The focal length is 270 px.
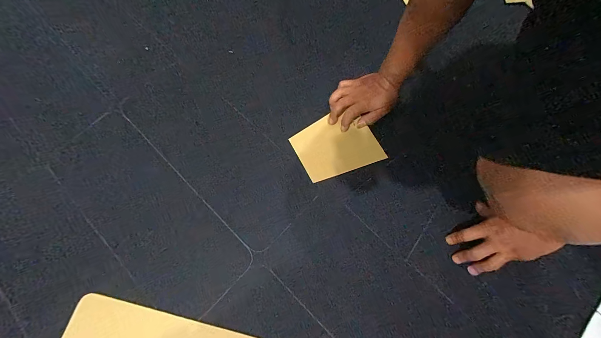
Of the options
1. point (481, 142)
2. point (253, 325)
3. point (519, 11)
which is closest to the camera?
point (253, 325)

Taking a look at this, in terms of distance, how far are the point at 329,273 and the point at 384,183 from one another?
0.686 ft

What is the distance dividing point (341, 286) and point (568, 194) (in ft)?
1.219

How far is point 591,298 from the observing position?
444 millimetres

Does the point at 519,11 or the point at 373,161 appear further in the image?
the point at 519,11

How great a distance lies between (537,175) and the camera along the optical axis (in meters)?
0.244

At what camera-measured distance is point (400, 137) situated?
21.97 inches

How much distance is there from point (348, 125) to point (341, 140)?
0.115ft

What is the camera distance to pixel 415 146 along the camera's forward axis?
545 mm

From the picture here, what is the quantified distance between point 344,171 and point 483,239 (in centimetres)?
25.8

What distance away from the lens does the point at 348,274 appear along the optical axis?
52.0 cm

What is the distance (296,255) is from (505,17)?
2.423 ft

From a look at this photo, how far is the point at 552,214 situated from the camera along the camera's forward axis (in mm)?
243

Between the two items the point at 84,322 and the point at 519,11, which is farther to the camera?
the point at 519,11

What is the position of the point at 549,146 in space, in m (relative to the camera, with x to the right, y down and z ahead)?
(0.416, -0.037, 0.453)

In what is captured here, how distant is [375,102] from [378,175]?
15.0 centimetres

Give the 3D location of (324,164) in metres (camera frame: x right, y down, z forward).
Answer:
(0.048, -0.009, 0.545)

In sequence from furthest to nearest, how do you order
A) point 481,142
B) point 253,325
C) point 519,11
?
point 519,11 > point 481,142 > point 253,325

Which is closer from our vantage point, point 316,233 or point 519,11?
point 316,233

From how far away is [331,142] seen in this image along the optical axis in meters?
0.560

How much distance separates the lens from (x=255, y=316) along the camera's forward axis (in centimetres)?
46.0

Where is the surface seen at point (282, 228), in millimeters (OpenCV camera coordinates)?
(-35, 118, 541)

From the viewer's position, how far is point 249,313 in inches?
18.13
